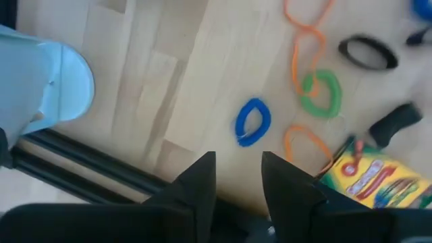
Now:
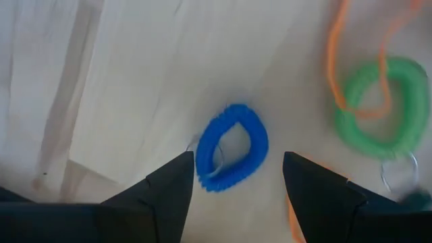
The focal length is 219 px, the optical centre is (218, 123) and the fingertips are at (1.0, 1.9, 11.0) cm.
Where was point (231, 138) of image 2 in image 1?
[252, 116]
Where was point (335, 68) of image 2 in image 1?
[296, 77]
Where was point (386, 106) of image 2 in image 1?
[322, 91]
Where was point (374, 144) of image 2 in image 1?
[321, 111]
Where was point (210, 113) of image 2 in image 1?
[241, 104]
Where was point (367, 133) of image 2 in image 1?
[317, 105]
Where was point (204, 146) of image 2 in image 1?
[238, 122]
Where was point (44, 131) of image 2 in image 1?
[152, 125]
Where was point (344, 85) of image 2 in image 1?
[302, 83]
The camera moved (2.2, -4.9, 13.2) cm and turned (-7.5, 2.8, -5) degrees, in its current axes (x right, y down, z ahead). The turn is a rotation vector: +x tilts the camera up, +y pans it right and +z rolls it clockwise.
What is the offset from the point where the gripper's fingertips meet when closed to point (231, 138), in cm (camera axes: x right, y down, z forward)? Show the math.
Same point in image 1: (252, 116)
Lens distortion: small
Without the rotation = (252, 116) rotated by (7.5, -2.8, 5) degrees = (243, 90)
Shift in y = 90 − 138 = -48 px
Pixels from centre = 90 − 123 = -33 px
Depth = (focal length × move down − pixels from centre × move ahead) ÷ shift = (219 × (-4.9) − (-33) × 13.2) ÷ (-48) = (-1073.1 − (-435.6)) ÷ (-48) = -637.5 ÷ (-48) = 13.3 cm
Right of the camera = (x − centre x) × depth ÷ focal length = (231 − 218) × 13.3 ÷ 219 = 0.8 cm
Down from the camera = (y − centre y) × depth ÷ focal length = (138 − 123) × 13.3 ÷ 219 = 0.9 cm
From the fingertips = (right, down, depth) − fingertips = (0.8, 0.9, 13.3) − (1.0, 1.9, 11.0) = (-0.2, -1.0, 2.3) cm
Is that point where the fingertips would close? no
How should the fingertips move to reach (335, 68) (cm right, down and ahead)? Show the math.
Same point in image 1: (296, 77)
Lens distortion: small
Without the rotation = (296, 77) rotated by (7.5, -2.8, 5) degrees = (292, 54)
Shift in x = 292 − 335 = -43 px
Pixels from centre = 292 − 218 = 74 px
Depth = (focal length × move right − pixels from centre × move ahead) ÷ shift = (219 × 2.2 − 74 × 13.2) ÷ (-43) = (481.8 − 976.8) ÷ (-43) = -495 ÷ (-43) = 11.5 cm
Right of the camera = (x − centre x) × depth ÷ focal length = (335 − 218) × 11.5 ÷ 219 = 6.1 cm
Down from the camera = (y − centre y) × depth ÷ focal length = (68 − 123) × 11.5 ÷ 219 = -2.9 cm
From the fingertips = (right, down, depth) − fingertips = (6.1, -2.9, 11.5) − (1.0, 1.9, 11.0) = (5.1, -4.8, 0.5) cm
Is that point where the fingertips would close? no
